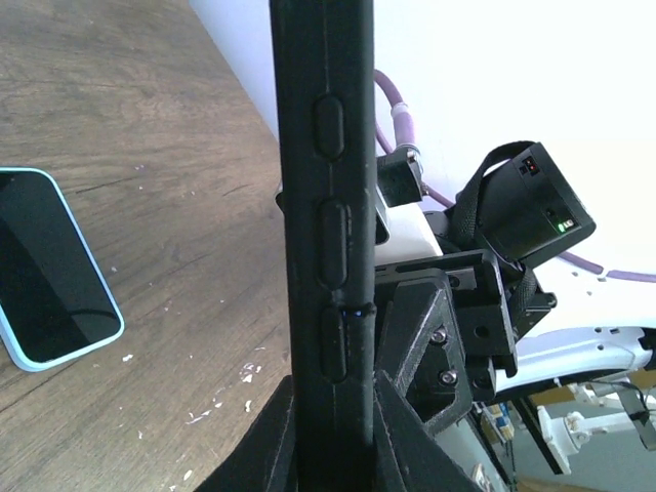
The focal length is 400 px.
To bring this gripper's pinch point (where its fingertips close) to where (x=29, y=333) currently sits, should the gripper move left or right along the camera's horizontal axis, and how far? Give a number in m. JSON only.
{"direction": "left", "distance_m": 0.200}

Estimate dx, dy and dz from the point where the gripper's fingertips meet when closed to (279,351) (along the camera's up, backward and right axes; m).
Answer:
(-0.085, -0.378, -0.063)

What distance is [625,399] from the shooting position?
73.0 cm

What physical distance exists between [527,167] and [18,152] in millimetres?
380

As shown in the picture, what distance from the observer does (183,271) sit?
411 mm

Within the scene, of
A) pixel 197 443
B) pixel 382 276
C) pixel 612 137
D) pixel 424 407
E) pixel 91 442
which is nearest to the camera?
pixel 424 407

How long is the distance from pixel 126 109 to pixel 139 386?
308 millimetres

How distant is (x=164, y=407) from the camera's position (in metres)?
0.33

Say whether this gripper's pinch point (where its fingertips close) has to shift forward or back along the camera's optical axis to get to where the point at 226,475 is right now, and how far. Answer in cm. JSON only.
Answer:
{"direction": "back", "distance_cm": 4.0}

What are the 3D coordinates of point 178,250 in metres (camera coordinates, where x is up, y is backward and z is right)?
(-0.001, -0.417, -0.159)

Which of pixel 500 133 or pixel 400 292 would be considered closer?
pixel 400 292

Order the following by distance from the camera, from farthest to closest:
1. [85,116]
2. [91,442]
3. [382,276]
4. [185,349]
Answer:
[85,116] > [185,349] > [91,442] > [382,276]

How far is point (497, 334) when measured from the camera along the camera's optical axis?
182mm

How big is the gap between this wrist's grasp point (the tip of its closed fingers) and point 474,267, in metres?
0.11

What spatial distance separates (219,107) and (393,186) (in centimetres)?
51.9

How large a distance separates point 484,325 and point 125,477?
26.8 centimetres

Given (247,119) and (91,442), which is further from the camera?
(247,119)

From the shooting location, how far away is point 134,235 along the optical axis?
38.1 centimetres

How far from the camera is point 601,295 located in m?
0.34

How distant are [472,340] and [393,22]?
2.057 ft

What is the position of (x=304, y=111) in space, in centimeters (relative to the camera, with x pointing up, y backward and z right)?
(1.8, -5.3, -0.4)

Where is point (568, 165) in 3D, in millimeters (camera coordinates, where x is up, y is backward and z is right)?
(136, -643, 382)

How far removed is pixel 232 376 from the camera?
399 mm

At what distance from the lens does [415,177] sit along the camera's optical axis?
0.18 m

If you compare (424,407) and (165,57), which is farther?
(165,57)

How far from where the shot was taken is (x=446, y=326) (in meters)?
0.16

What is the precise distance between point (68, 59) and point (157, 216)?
187mm
